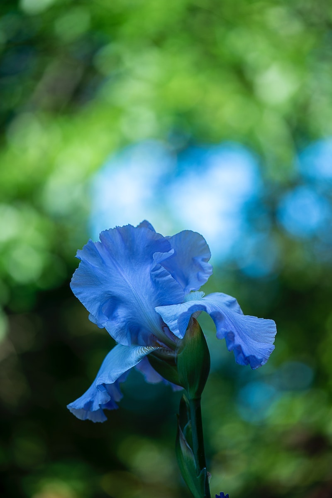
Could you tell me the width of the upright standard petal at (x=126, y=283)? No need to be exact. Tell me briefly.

Probably around 60 mm.

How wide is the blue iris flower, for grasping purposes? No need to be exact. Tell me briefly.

Around 117 mm across.

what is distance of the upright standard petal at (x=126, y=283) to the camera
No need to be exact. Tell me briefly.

412 mm or so.

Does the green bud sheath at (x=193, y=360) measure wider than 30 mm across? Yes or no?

No

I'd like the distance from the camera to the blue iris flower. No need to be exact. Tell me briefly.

It's 410 mm away.

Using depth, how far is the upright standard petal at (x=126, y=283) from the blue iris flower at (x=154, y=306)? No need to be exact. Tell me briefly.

Estimated: 22 mm.

